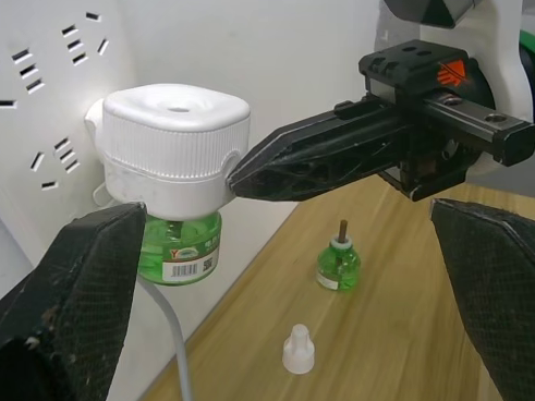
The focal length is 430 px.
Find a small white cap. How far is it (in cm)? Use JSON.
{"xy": [298, 350], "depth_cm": 35.3}
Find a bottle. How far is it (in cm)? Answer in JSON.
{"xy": [179, 254], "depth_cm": 18.0}
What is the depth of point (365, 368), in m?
0.36
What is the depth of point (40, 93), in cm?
17.3
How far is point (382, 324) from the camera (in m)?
0.40
